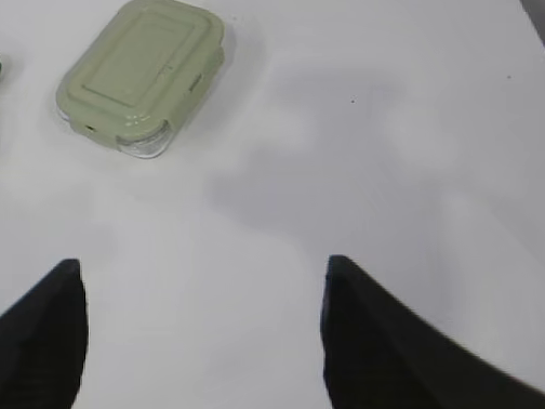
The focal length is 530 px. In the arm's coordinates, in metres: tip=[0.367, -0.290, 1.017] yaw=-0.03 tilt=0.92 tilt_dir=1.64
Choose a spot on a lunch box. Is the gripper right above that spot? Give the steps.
Lunch box: pixel (141, 73)
Spot straight below the gripper: (246, 403)
Offset right in the picture: about -0.067 m
Offset up in the picture: about 0.238 m
Picture right, in the arm's axes = (cos(yaw), sin(yaw)) = (cos(-0.03), sin(-0.03)) = (1.000, -0.030)
Picture up, in the arm's axes = (-sin(yaw), cos(yaw)) = (0.030, 1.000)
Move = offset right * picture right + offset up * picture up = -0.067 * (1.000, -0.030) + 0.238 * (0.030, 1.000) = (-0.060, 0.240) m
New position = tip + move = (0.367, -0.290) + (-0.060, 0.240) = (0.307, -0.050) m
Length of the move = sqrt((-0.060)^2 + 0.240^2) = 0.247 m
Lined up (within 0.02 m)? 0.247 >= 0.02, so no
